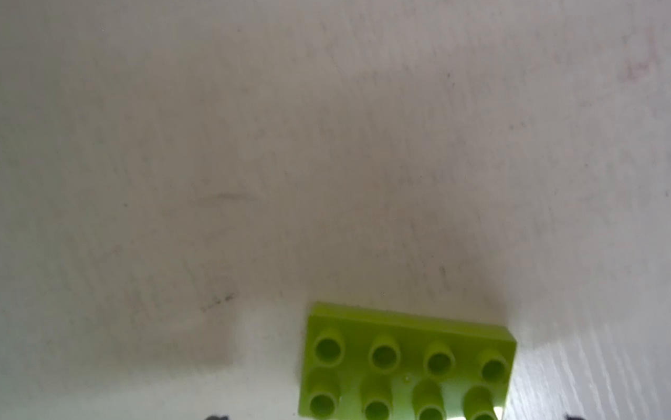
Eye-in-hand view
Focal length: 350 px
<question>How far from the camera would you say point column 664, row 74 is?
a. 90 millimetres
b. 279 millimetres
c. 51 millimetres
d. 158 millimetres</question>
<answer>a</answer>
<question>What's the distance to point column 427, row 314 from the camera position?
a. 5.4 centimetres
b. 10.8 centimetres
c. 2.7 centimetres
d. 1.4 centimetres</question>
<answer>b</answer>
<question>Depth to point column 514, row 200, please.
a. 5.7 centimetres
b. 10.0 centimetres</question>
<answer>b</answer>
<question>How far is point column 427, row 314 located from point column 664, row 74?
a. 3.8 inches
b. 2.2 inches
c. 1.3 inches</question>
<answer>a</answer>
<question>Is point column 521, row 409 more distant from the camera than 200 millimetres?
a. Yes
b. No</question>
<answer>b</answer>
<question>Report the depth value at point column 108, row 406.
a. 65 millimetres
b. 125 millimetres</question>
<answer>b</answer>
